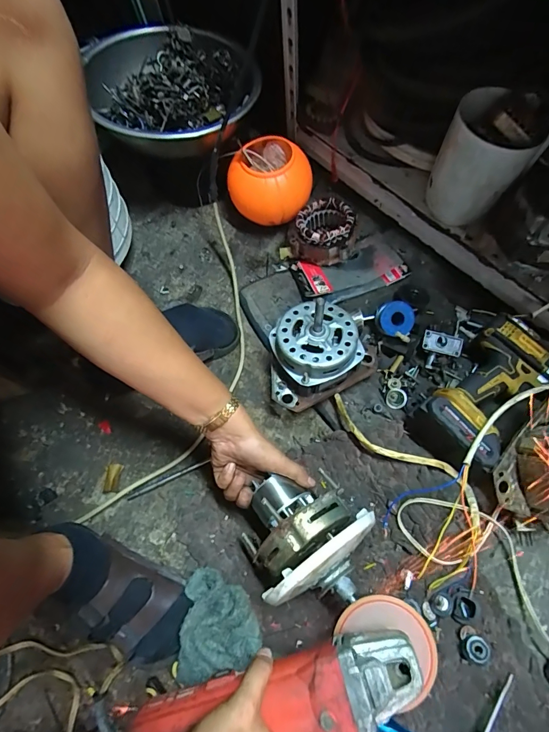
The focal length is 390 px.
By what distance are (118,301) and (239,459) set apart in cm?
21.3

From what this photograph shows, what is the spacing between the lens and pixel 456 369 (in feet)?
1.974

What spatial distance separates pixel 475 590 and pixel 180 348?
45.9 cm

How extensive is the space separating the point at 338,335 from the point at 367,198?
34.3cm

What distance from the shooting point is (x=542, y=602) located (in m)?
0.459

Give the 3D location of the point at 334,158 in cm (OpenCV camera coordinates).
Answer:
(11.4, -38.4, 73.9)

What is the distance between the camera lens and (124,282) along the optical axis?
0.359 m

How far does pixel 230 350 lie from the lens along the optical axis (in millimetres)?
651

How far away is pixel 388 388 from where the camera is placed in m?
0.575

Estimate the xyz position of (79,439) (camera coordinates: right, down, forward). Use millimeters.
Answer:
(-301, 115, 608)

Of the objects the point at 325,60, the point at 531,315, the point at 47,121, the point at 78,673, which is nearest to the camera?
the point at 47,121

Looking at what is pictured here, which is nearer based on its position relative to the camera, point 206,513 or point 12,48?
point 12,48

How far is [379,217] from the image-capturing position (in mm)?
739

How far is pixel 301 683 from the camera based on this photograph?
31.5 cm

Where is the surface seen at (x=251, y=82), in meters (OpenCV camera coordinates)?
(-0.038, -0.499, 0.716)

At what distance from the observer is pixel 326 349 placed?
0.515 meters

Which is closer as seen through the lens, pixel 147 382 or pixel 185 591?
pixel 147 382

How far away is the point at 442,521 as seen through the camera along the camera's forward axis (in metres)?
0.482

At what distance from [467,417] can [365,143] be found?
544 mm

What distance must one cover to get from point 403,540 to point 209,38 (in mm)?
923

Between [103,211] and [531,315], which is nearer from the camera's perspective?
[103,211]

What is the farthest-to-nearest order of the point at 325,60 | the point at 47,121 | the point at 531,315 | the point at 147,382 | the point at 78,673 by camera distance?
the point at 325,60 → the point at 531,315 → the point at 78,673 → the point at 147,382 → the point at 47,121

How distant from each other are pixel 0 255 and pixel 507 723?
2.156 ft
